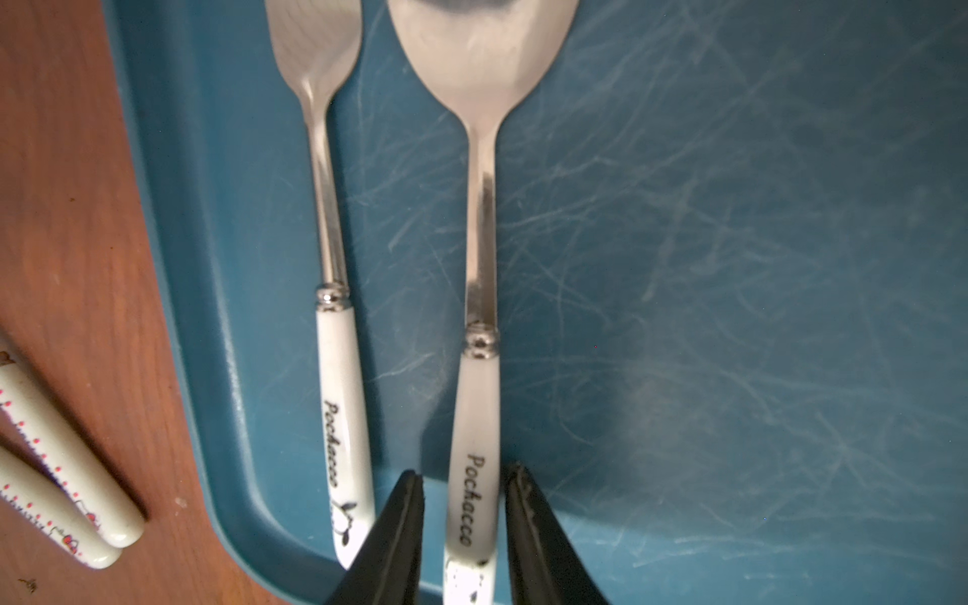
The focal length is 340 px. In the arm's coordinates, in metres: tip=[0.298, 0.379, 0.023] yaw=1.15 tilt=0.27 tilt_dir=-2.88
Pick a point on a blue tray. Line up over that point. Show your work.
Blue tray: pixel (734, 158)
Spot straight below the gripper: (470, 490)
Error right in the picture ≈ 0.053 m
Error up in the picture ≈ 0.082 m
Picture right, in the arm's axes = (cos(yaw), sin(yaw)) = (cos(1.15), sin(1.15)) = (0.408, 0.913)
Picture up, in the arm's axes = (-sin(yaw), cos(yaw)) = (-0.913, 0.408)
Move = error right × picture right + error up × picture up = 0.053 × (0.408, 0.913) + 0.082 × (-0.913, 0.408) = (-0.053, 0.082) m
Target = tip + move = (0.298, 0.379) + (-0.053, 0.082) = (0.245, 0.461) m
Length of the move = √((-0.053)² + 0.082²) = 0.098 m
Lined up before the move (within 0.02 m)? 0.098 ≥ 0.02, so no
